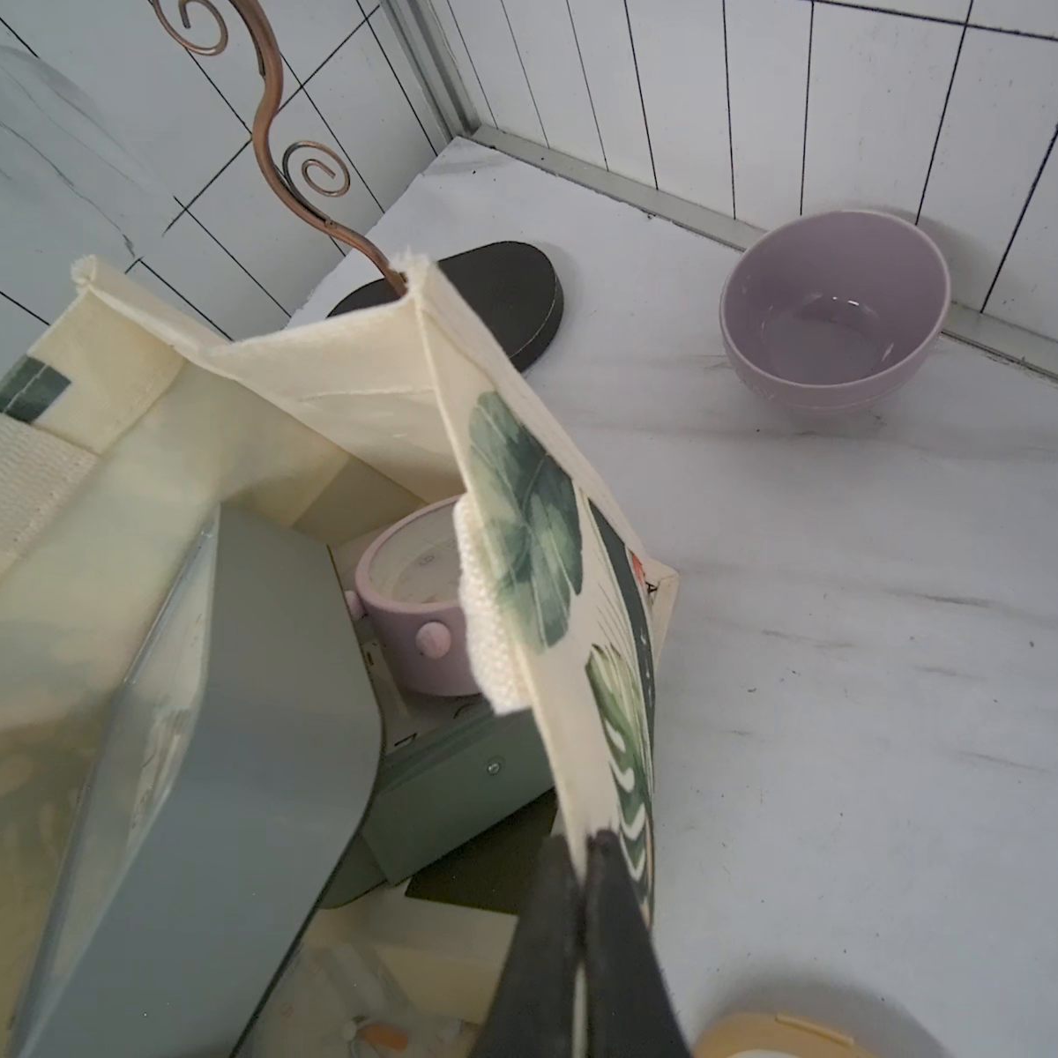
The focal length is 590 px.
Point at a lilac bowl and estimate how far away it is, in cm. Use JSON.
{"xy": [837, 295], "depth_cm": 36.3}
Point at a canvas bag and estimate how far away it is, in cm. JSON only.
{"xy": [14, 622], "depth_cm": 19.5}
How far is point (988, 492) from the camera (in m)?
0.32
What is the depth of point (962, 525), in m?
0.32
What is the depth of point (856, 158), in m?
0.36
